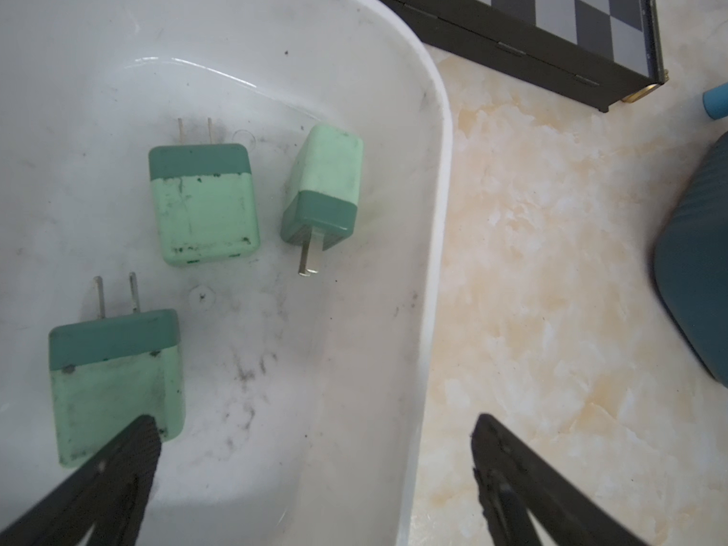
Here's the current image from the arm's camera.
Q: can u tell if the white plastic tub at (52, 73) is left or right of gripper
A: left
Q: Approach-axis distance from fingertips to the white plastic tub, please. Report lengths in inches. Leave out the unit.
A: 3.1
Q: To point my fingers straight at the white plastic tub, up or down in my image?
A: up
